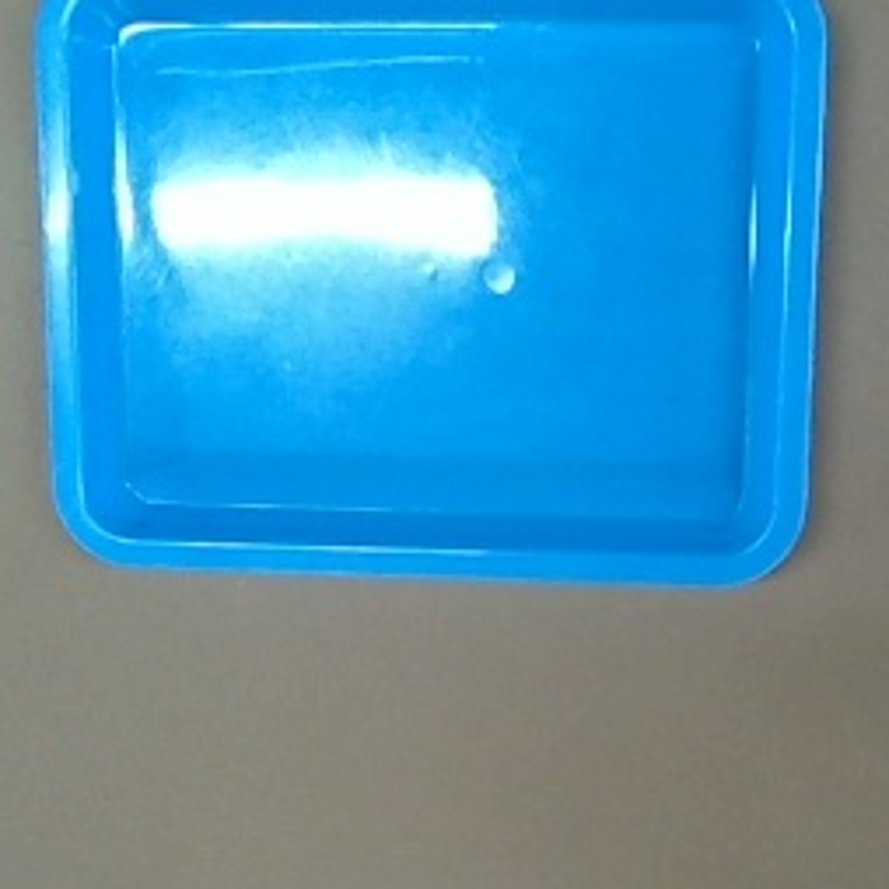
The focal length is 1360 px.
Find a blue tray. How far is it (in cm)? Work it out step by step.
Position in the image: (432, 239)
Edge pixels: (47, 266), (813, 266)
Apparent span = 813 − 47 = 766 px
Physical span ≈ 32.9 cm
Distance from the camera = focal length × physical span ÷ apparent span = 1360 × 32.9 ÷ 766 = 58.4 cm
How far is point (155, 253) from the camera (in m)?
0.608
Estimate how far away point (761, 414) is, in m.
0.593
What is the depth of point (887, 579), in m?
0.616
